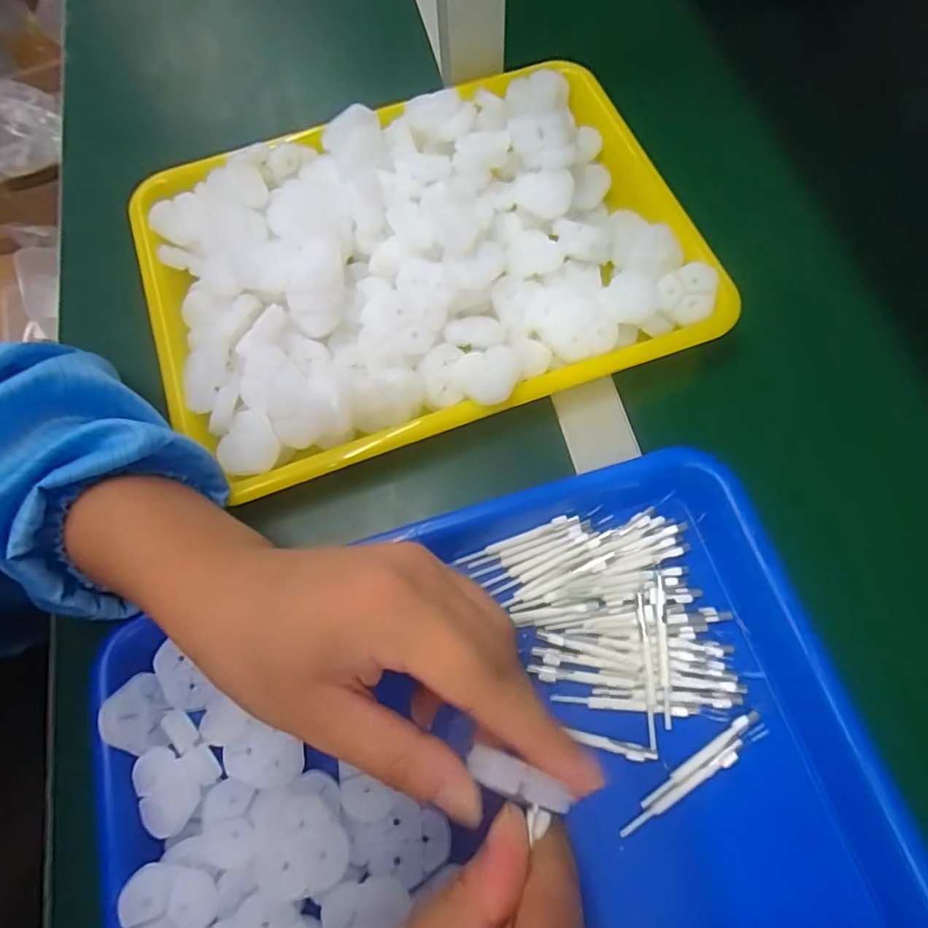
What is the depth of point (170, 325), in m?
0.332
